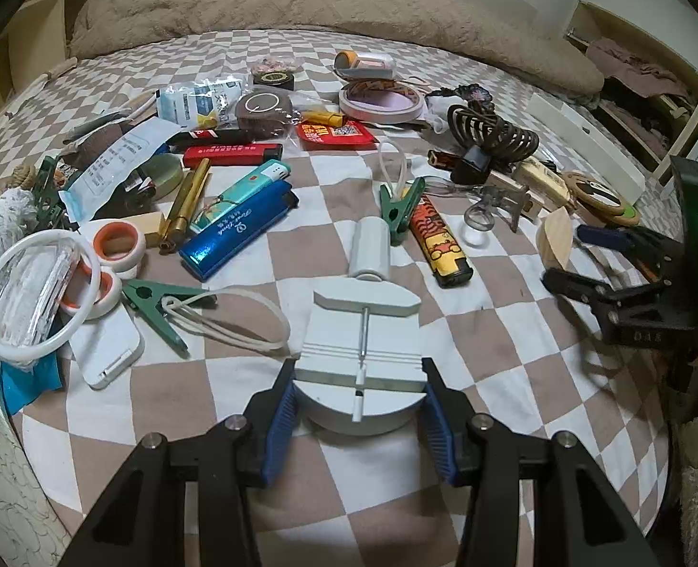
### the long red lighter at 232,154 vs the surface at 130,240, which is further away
The long red lighter at 232,154.

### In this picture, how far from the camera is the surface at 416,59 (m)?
Approximately 0.489 m.

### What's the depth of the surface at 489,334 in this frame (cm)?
Approximately 14.6 cm.

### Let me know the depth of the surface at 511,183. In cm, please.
Approximately 21.2 cm.

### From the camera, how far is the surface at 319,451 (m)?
Approximately 0.101 m.

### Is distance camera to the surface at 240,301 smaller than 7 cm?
No.

